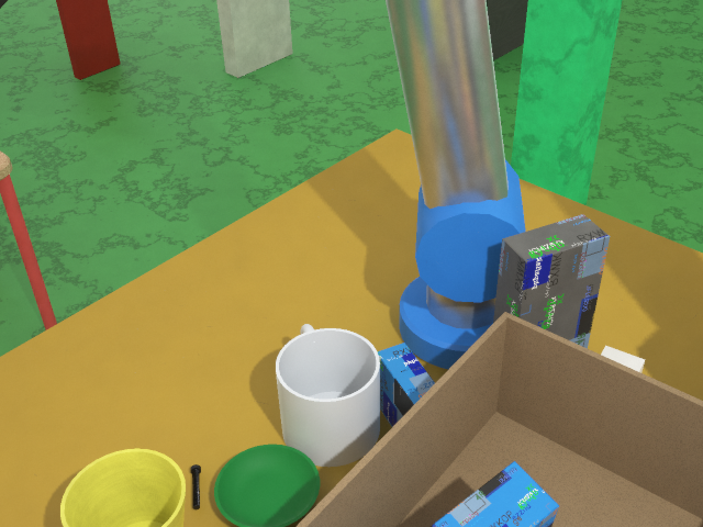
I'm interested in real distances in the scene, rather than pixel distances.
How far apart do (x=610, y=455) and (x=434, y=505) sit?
158 millimetres

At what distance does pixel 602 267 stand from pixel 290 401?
0.964 feet

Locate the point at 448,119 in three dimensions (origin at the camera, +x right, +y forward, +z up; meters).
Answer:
(0.080, 0.689, 0.119)

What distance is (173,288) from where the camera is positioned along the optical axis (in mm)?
945

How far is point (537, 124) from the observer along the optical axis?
214.5cm

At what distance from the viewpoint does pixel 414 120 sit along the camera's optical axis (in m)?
0.711

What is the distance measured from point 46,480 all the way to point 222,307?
0.851 ft

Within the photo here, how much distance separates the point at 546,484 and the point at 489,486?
14.4 cm

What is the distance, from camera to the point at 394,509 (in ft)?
2.194

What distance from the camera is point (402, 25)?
2.153 ft

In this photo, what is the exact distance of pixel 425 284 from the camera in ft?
2.899

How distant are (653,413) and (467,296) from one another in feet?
0.651

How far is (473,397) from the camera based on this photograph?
0.719m

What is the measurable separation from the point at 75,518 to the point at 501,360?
1.220 feet

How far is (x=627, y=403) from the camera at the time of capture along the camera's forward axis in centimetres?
67.3

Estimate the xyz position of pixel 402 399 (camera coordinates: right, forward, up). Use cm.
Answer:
(4.4, 72.6, -11.7)

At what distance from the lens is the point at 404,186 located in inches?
43.43

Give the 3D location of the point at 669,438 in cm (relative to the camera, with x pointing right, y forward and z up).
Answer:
(25.3, 66.3, -14.0)
